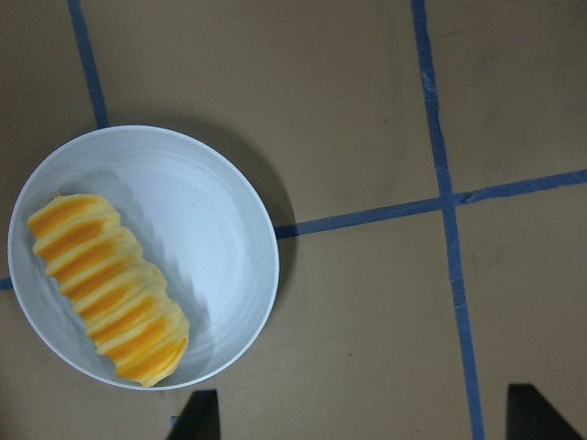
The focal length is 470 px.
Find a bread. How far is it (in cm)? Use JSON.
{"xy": [107, 287], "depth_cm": 33.4}
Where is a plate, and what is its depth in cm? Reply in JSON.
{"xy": [222, 237], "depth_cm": 37.1}
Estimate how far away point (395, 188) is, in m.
0.362
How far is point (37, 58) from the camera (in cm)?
34.7
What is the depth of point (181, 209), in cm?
36.8
